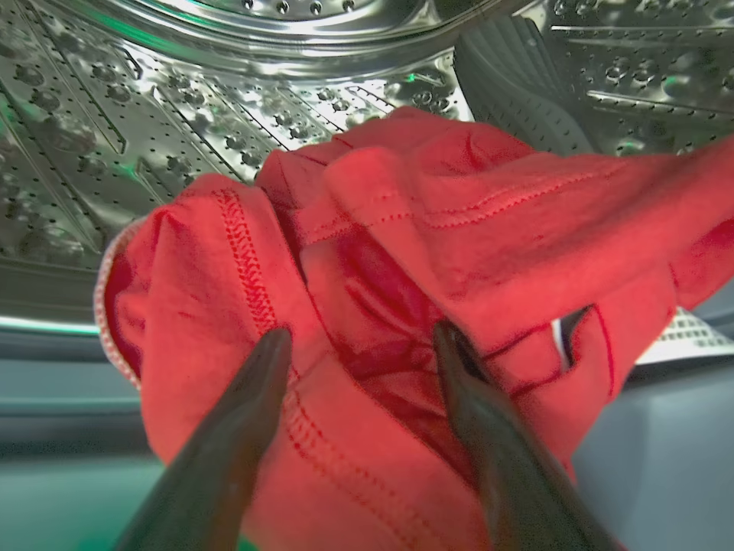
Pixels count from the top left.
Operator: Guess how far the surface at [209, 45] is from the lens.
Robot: About 25.4 cm.
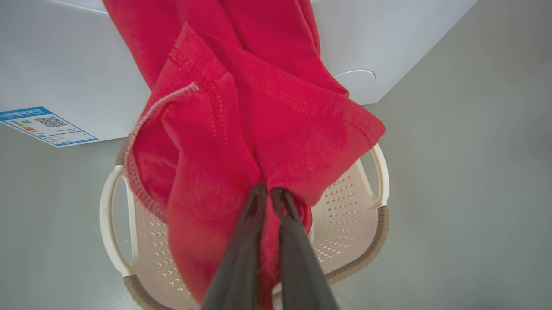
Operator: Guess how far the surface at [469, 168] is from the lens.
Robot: About 42.8 cm.
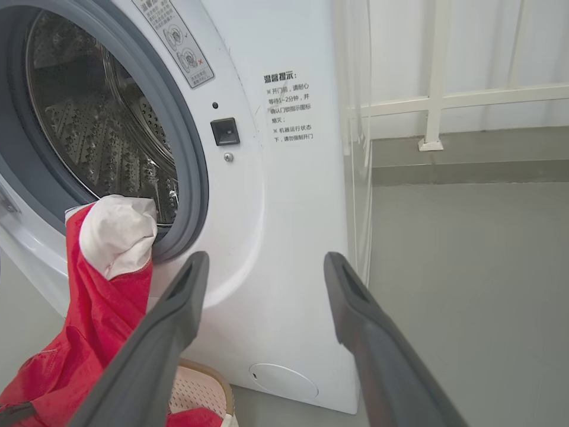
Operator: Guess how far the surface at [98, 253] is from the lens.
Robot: About 30.0 cm.
